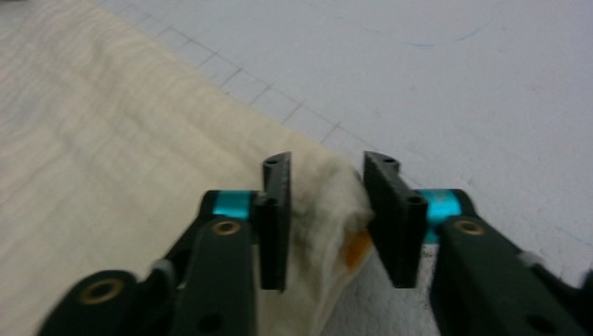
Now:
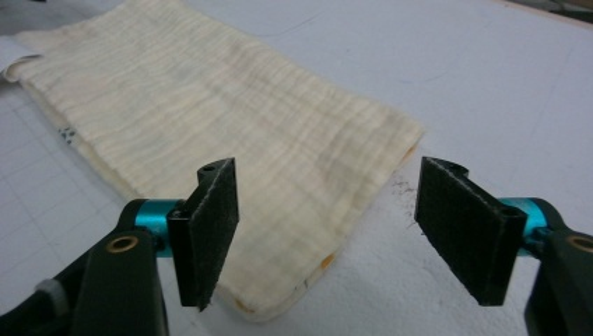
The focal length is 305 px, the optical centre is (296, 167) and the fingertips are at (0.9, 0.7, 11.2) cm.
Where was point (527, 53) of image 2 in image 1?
out of view
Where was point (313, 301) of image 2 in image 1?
out of view
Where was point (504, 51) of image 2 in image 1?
out of view
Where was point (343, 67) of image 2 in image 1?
[326, 31]
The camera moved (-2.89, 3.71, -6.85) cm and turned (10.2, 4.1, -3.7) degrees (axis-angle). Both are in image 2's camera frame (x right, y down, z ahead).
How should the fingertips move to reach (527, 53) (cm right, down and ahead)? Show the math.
Same point in image 1: out of view, so can't triangulate
Depth by eye ≈ 25.7 cm
Right of the camera ≈ 19.7 cm
Down from the camera ≈ -9.7 cm
From the fingertips = (right, down, depth) - fingertips = (19.7, -9.7, 25.7) - (0.9, 0.7, 11.2) = (18.8, -10.4, 14.5) cm
Between the fingers? no
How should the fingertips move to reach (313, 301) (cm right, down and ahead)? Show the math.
Same point in image 1: out of view, so can't triangulate
Depth by eye ≈ 12.8 cm
Right of the camera = (x - centre x) · depth / focal length = (313 - 296) · 12.8 / 305 = 0.7 cm
Down from the camera = (y - centre y) · depth / focal length = (301 - 167) · 12.8 / 305 = 5.6 cm
From the fingertips = (right, down, depth) - fingertips = (0.7, 5.6, 12.8) - (0.9, 0.7, 11.2) = (-0.2, 4.9, 1.6) cm
Between the fingers? no
